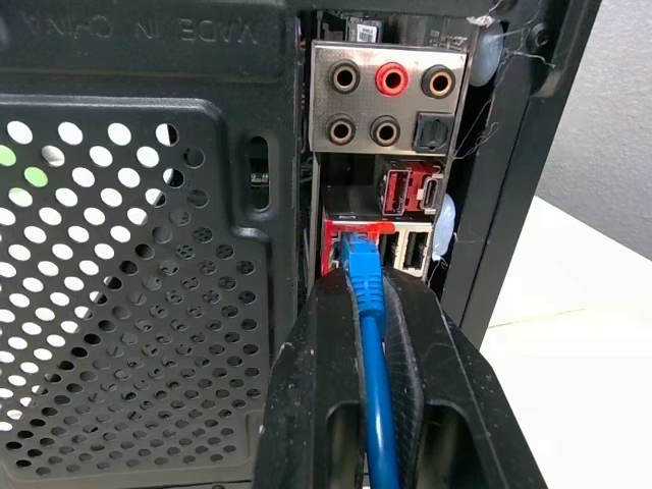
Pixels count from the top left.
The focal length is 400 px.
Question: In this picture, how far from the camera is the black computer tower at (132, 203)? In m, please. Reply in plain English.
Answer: Somewhere near 0.106 meters.

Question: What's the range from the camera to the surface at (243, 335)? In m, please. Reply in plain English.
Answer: 0.133 meters from the camera.

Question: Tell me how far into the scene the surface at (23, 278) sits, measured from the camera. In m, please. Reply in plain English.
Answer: Roughly 0.114 meters.

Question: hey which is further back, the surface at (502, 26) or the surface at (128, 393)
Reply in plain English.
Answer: The surface at (128, 393) is farther.

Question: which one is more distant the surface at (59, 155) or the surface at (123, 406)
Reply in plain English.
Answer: The surface at (123, 406) is further away.

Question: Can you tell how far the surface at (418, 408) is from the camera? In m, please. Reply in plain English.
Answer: It's about 0.060 meters away.

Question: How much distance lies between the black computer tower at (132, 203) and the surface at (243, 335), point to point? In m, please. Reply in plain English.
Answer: I'd say 0.055 meters.

